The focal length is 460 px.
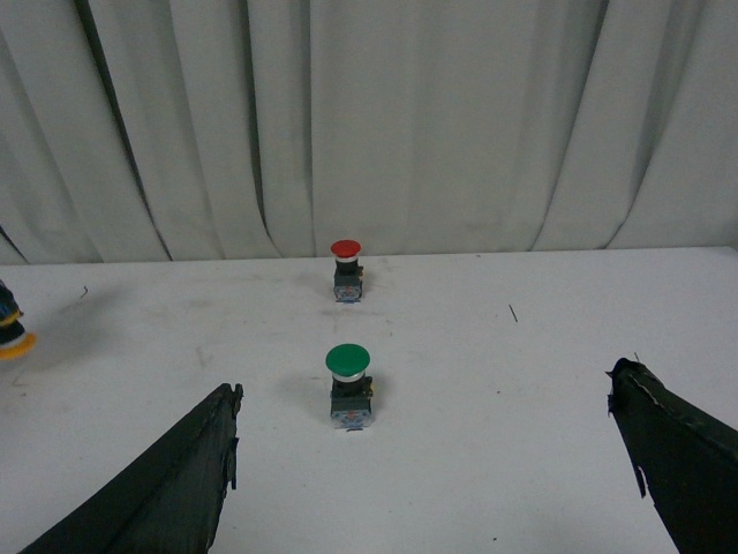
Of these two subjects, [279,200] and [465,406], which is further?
[279,200]

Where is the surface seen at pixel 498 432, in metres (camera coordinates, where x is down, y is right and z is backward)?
(0.136, 0.117, -0.416)

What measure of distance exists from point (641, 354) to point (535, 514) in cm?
25.3

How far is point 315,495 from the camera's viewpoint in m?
0.366

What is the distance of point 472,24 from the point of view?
517 mm

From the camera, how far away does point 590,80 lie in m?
0.545

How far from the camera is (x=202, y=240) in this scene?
27.42 inches

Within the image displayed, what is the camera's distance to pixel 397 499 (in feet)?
1.186

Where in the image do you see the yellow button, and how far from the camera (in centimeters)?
[9, 329], 44.8 centimeters

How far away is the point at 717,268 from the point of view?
65.8 cm

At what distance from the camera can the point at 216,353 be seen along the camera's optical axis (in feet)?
1.720

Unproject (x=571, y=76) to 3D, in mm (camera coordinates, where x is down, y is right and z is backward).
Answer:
(-253, 248, -561)

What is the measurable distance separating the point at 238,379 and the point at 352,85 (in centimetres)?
36.6

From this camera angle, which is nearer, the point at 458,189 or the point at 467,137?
the point at 467,137

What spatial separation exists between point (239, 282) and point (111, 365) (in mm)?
204

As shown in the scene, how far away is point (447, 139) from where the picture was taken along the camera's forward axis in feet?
1.954

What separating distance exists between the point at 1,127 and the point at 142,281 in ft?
0.851

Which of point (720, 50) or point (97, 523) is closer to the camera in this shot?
point (97, 523)
